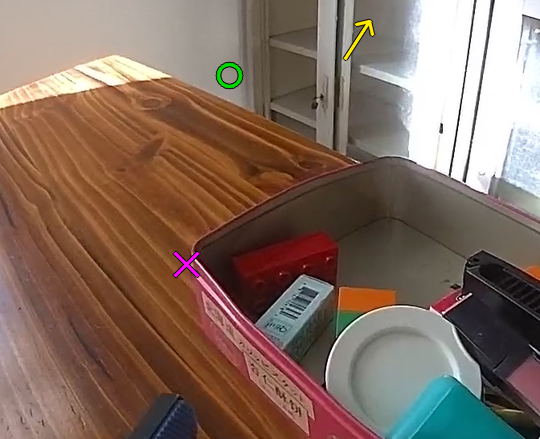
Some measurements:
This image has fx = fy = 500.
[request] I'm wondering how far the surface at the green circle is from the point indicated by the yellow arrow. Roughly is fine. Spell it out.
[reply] fifty-eight centimetres
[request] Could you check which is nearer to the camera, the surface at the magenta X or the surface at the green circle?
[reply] the surface at the magenta X
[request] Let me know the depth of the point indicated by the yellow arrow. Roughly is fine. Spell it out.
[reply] one hundred twenty-three centimetres
